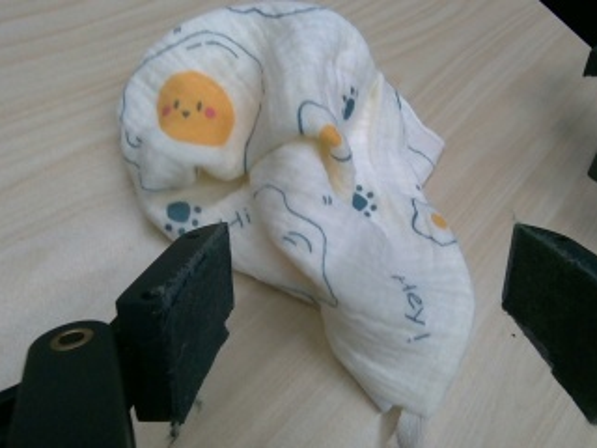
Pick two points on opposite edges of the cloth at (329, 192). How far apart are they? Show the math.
Actual span ≈ 17.4 cm
Opposite edges: (160, 41), (471, 320)
Span in the image = √((471 - 160)² + (320 - 41)²) = 418 px
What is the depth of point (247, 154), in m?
0.169
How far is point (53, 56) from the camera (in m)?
0.188
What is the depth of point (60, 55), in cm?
18.9
